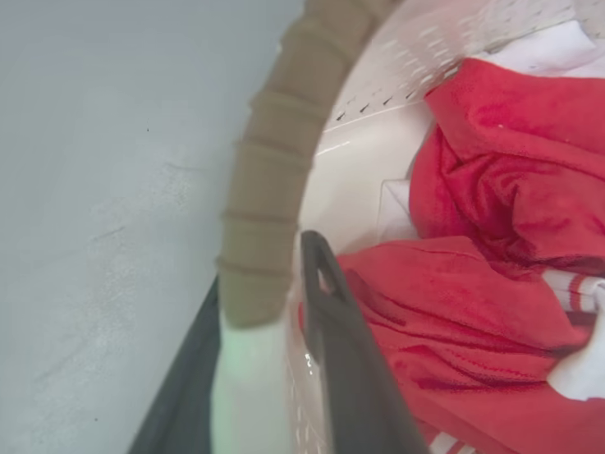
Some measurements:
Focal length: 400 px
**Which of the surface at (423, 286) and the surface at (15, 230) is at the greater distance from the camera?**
surface at (15, 230)

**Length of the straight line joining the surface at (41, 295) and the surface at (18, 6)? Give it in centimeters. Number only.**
18.5

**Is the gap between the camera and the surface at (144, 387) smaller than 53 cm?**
yep

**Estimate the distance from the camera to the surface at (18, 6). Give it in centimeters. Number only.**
23.5

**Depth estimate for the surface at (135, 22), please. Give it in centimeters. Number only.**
25.0

